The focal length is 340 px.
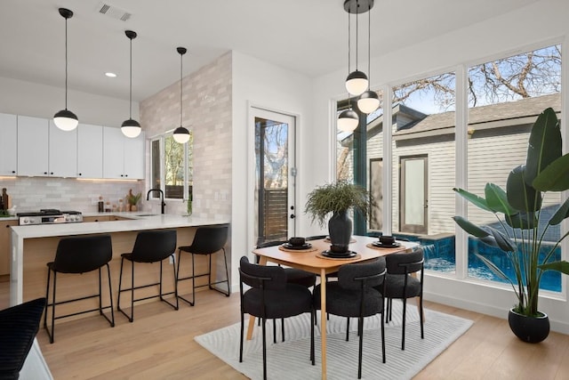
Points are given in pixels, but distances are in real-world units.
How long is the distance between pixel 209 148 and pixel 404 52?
2862 mm

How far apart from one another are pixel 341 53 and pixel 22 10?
354 cm

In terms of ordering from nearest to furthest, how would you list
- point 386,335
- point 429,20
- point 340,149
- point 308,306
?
1. point 308,306
2. point 386,335
3. point 429,20
4. point 340,149

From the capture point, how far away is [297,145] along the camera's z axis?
5230 mm

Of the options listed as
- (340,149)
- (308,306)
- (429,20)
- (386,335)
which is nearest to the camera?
(308,306)

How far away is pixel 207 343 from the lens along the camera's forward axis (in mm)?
2877

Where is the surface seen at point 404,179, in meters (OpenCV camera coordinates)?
(1.54, -0.14, 4.32)

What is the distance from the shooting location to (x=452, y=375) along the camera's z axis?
239 cm

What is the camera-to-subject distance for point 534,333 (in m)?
2.85

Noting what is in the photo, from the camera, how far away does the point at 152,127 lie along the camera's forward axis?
634 cm

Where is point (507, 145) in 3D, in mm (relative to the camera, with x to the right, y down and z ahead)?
(2356, -470, 3572)

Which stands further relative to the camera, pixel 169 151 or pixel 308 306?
pixel 169 151

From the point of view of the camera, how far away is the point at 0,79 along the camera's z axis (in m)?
5.27

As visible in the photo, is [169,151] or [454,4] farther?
[169,151]

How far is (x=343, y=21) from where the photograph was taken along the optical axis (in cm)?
363

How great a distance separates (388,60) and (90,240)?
4.04m

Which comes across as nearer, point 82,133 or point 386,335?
point 386,335

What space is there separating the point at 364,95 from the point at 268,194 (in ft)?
7.38

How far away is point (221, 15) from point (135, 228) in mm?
2405

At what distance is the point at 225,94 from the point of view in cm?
445

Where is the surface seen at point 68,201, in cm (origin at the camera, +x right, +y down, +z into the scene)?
(-383, 20, 597)

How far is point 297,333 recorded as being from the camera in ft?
10.1

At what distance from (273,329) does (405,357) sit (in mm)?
1128
